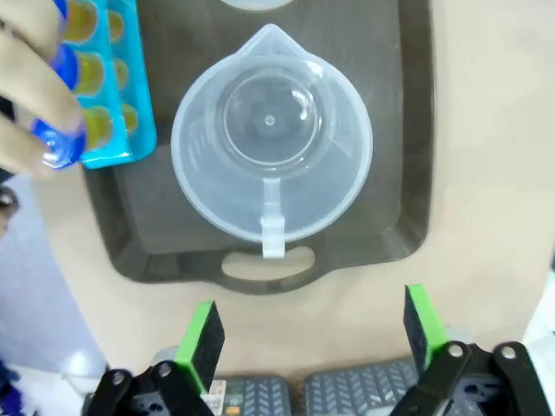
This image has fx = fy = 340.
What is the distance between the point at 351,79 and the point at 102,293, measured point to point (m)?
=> I get 0.329 meters.
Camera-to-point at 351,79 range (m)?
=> 0.249 meters or so.
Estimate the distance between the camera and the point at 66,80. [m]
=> Its depth is about 0.142 meters.
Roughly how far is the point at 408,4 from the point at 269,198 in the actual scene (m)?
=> The distance is about 0.187 meters.
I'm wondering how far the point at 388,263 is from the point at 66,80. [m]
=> 0.310 meters
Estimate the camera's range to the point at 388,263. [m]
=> It's roughly 0.322 meters from the lens.
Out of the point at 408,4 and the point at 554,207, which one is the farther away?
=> The point at 554,207 is the farther one.
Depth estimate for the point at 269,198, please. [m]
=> Its depth is about 0.218 meters.
